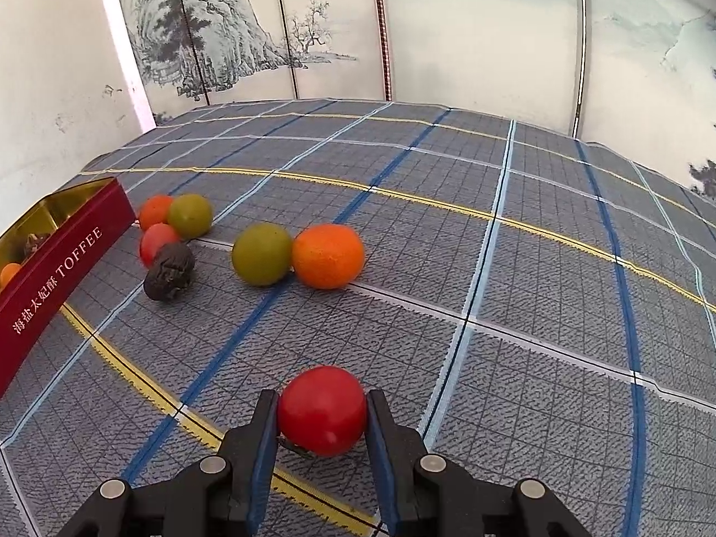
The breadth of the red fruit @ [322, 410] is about 3.0 cm.
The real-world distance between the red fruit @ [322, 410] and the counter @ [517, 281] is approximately 14.6 cm.
